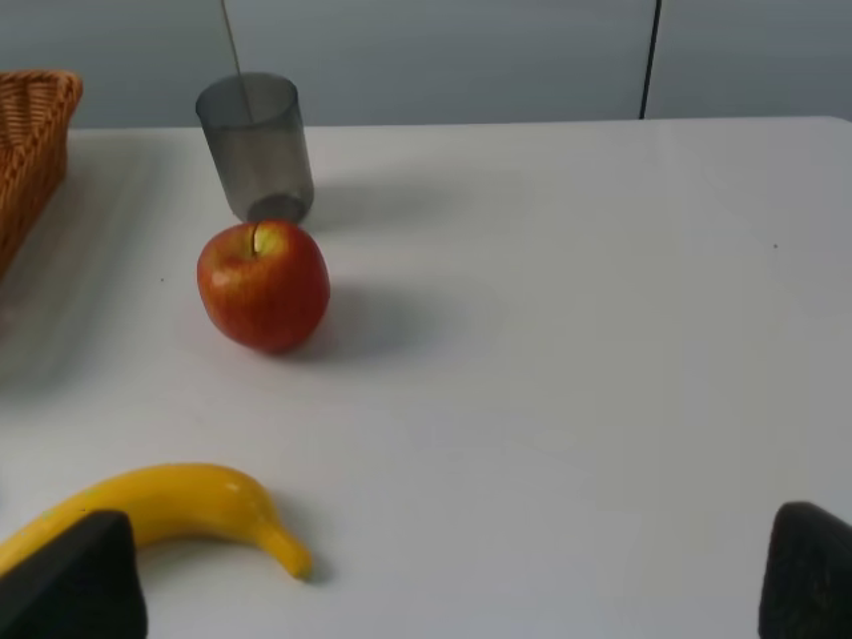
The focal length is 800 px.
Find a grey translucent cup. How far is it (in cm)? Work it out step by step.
Location: (256, 148)
Opposite edges: (214, 160), (304, 141)
Size in pixels = sqrt((304 - 214)**2 + (160 - 141)**2) = 92 px
Physical size ~ 6.3 cm
Depth = focal length * physical size / size in pixels = 800 * 6.3 / 92 = 54.8 cm
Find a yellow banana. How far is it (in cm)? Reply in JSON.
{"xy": [160, 513], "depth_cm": 39.5}
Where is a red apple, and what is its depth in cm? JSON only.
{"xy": [264, 286], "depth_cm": 46.1}
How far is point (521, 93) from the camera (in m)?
0.88
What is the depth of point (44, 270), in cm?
58.0
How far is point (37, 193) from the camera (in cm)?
60.7
